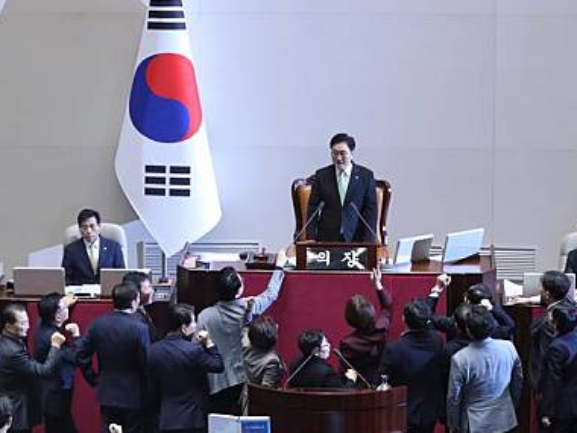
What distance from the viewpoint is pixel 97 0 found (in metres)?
25.5

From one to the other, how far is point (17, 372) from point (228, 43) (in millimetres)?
7374

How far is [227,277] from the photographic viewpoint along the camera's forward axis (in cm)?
1879

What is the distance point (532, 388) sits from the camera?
1978 centimetres

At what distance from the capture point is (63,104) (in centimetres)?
2577

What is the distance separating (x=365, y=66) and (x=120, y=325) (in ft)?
24.4

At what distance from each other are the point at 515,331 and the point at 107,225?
15.4ft

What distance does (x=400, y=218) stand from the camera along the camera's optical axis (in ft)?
84.5

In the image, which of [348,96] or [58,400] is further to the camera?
[348,96]

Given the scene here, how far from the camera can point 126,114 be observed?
25.0m

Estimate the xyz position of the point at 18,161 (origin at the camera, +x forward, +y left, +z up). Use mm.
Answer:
(25888, 2224, 451)

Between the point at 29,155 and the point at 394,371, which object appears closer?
the point at 394,371

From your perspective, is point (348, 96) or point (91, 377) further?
point (348, 96)

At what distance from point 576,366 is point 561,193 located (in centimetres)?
703

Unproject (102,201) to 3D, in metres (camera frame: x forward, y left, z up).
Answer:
(25.79, 1.53, 0.12)

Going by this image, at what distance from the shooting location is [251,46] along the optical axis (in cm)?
2561

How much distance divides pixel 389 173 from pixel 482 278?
5662mm

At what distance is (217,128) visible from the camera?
1015 inches

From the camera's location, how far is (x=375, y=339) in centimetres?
1859

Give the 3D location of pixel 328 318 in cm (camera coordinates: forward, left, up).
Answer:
(1989, -26, -65)

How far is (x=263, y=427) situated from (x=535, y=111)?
10311 mm
